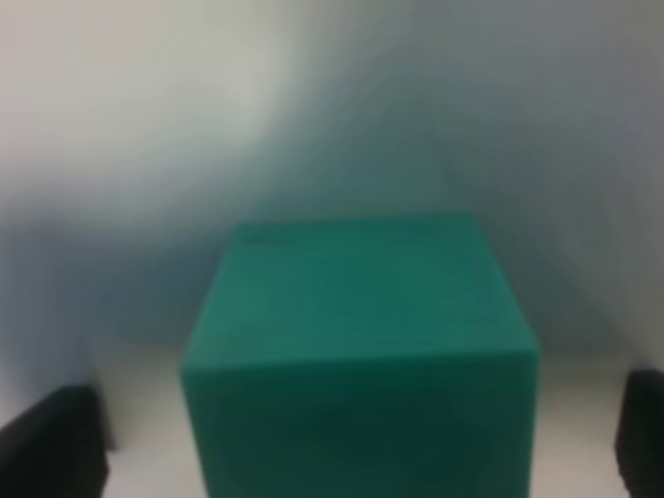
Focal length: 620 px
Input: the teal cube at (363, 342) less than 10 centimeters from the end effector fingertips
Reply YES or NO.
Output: YES
